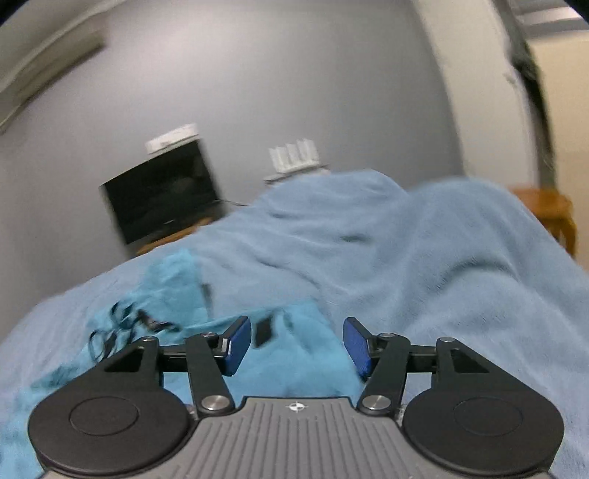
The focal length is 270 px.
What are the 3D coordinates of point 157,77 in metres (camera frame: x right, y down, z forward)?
(-1.069, -1.377, 1.575)

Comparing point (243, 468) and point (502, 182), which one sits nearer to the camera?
point (243, 468)

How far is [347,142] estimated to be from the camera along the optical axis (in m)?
1.974

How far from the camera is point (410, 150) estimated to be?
2098 millimetres

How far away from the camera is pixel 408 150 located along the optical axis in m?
2.094

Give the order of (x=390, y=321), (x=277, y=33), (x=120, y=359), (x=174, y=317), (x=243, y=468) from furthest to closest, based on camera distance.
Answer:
(x=277, y=33)
(x=174, y=317)
(x=390, y=321)
(x=120, y=359)
(x=243, y=468)

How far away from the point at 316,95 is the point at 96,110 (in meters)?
1.777

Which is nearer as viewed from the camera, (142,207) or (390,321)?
(390,321)

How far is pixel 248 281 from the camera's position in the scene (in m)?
0.502

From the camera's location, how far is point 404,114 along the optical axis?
200.4 centimetres

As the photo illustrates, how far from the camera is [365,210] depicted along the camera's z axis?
20.68 inches

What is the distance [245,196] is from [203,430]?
1983 mm

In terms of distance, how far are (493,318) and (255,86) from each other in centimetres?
210.1

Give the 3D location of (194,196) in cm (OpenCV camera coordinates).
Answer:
(-69.4, -41.6, 175.1)

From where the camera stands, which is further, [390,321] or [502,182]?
[502,182]

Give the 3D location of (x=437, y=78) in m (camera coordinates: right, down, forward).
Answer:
(1.338, -1.710, 1.979)

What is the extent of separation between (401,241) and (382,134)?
1.996m

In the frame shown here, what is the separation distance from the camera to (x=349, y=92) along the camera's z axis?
187.6cm

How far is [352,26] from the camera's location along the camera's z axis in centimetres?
171.5

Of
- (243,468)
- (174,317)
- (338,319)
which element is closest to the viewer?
(243,468)

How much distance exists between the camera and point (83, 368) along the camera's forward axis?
1.059 ft

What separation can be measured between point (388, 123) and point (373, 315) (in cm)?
217.9

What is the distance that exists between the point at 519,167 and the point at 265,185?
6.602 ft
